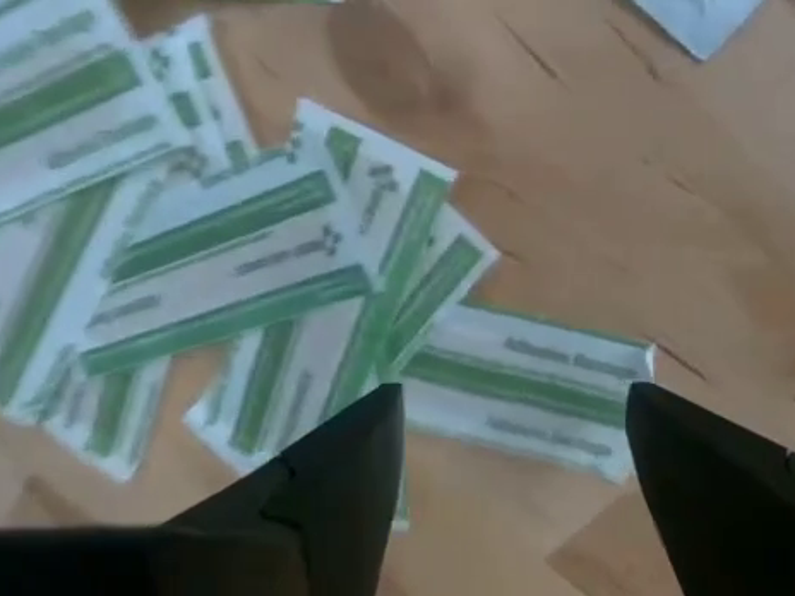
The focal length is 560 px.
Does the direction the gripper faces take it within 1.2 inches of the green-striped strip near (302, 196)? Nope.
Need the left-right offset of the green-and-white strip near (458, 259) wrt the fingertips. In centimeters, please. left by 1.3
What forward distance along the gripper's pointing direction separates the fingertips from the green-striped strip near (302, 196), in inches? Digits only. 1.0
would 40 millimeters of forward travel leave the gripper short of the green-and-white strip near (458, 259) Nope.
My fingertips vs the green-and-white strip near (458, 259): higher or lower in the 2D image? Lower.
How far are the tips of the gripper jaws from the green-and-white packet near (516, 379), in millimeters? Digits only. 16
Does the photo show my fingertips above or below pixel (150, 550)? Above.
